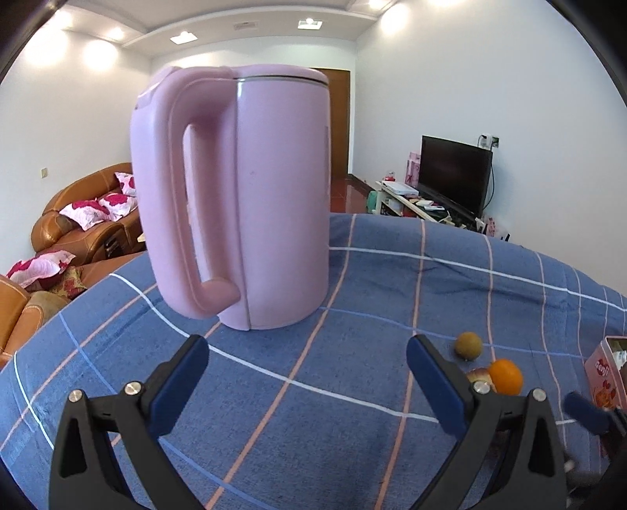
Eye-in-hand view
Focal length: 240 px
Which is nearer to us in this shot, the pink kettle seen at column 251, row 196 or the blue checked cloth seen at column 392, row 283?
The pink kettle.
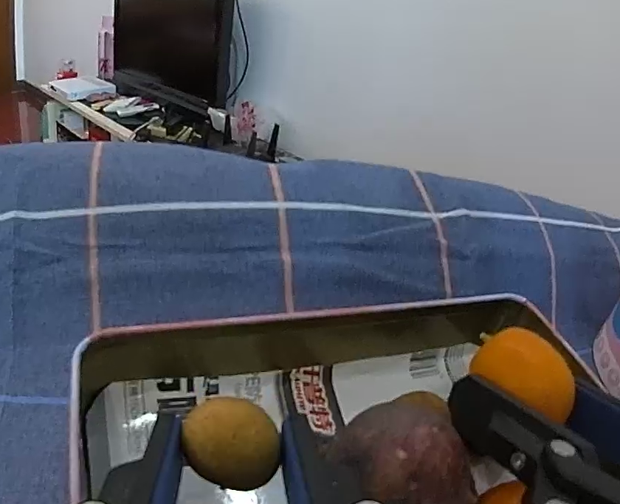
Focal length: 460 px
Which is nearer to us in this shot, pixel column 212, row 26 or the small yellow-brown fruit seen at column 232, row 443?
The small yellow-brown fruit seen at column 232, row 443.
